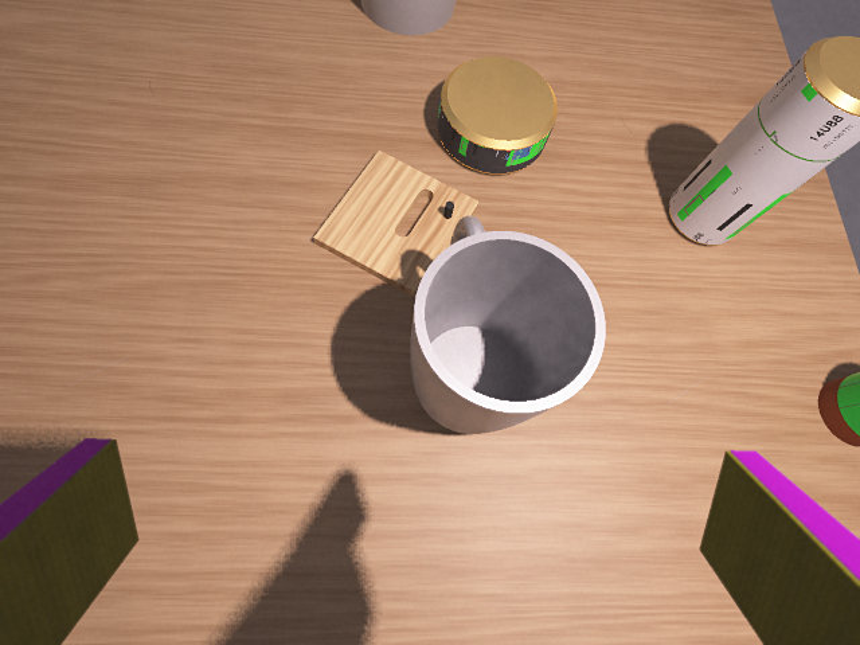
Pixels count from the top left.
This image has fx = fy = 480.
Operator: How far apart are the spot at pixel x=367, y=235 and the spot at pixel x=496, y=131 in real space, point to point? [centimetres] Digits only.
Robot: 11.5
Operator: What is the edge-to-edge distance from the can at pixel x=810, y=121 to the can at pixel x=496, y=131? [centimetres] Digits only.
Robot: 10.2
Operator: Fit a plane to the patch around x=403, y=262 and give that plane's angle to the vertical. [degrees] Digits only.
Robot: 90
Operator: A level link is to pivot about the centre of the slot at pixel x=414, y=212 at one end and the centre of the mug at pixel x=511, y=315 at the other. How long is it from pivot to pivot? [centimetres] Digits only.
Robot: 12.0
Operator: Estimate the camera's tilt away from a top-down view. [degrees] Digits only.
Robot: 21
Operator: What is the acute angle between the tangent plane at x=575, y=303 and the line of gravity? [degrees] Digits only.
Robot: 0
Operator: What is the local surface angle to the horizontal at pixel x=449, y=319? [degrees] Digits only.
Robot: 85
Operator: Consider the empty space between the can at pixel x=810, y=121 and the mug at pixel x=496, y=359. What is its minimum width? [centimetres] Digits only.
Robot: 15.3
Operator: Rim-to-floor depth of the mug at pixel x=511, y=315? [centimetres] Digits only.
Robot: 10.3
